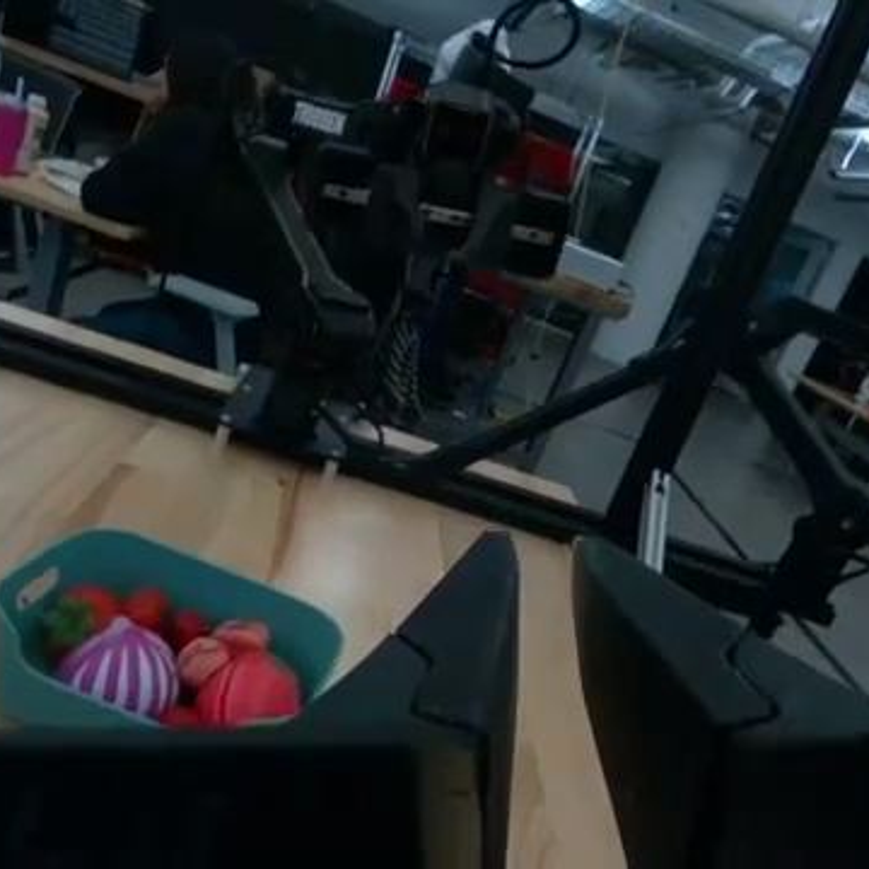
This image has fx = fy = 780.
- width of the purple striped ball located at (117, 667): 4.7cm
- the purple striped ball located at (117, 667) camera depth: 36.3cm
